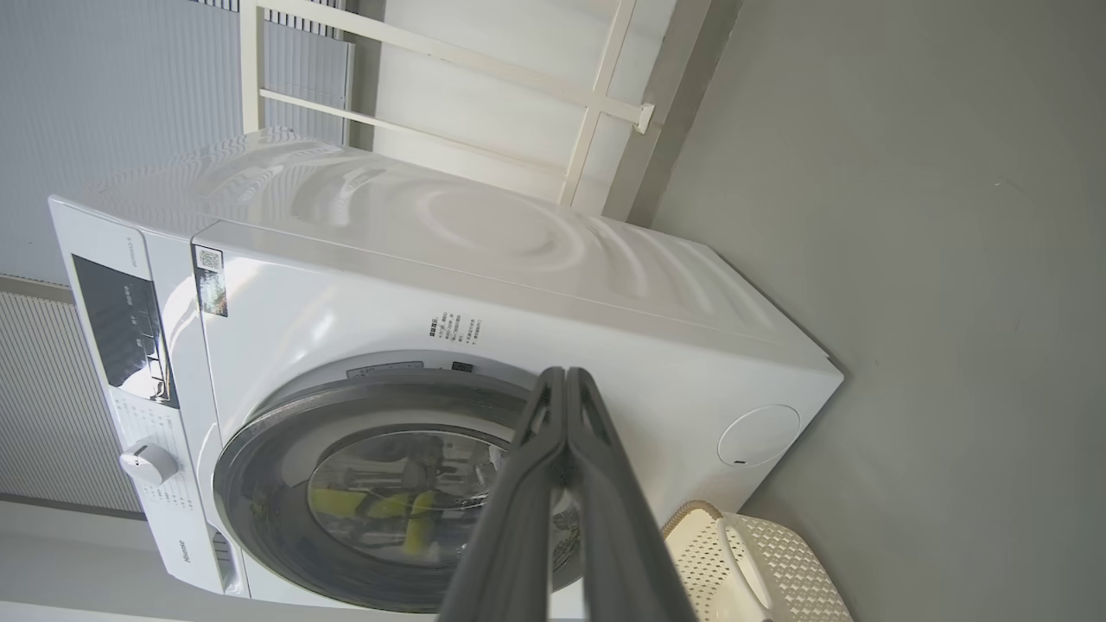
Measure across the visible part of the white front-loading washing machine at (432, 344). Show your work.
Actual size ≈ 80.3 cm
Edges: (121, 443), (715, 255)
Apparent size = sqrt((715 - 121)^2 + (443 - 255)^2) = 623 px
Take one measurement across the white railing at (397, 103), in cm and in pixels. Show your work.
Actual size ≈ 82.2 cm
Edges: (242, 103), (628, 103)
Apparent size = 628 - 242 = 386 px
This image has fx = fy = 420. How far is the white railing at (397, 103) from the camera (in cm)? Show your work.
Depth = focal length * actual size / apparent size = 420 * 82.2 / 386 = 89.4 cm
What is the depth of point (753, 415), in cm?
46.4
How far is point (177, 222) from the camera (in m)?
0.34
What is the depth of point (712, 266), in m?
0.64
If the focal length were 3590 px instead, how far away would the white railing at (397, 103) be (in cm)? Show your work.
Depth = focal length * actual size / apparent size = 3590 * 82.2 / 386 = 764.5 cm
